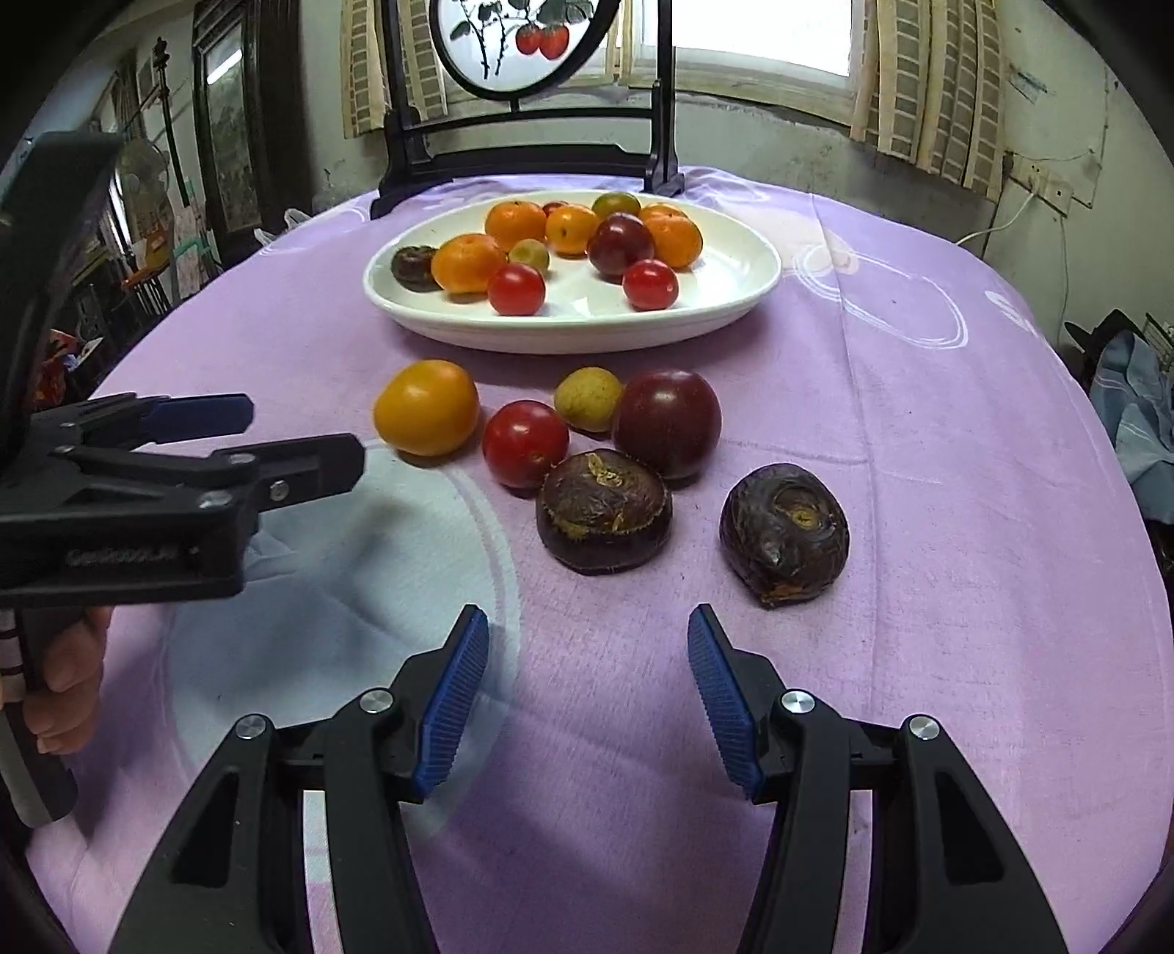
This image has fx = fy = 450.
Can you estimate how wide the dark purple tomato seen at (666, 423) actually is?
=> 3.6 cm
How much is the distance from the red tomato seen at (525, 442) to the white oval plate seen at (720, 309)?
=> 10.3 cm
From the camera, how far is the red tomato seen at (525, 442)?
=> 14.7 cm
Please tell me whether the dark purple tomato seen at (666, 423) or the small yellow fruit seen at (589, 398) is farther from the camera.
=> The small yellow fruit
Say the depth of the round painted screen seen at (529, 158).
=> 40.7 cm
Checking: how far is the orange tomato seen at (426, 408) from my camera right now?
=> 15.2 cm
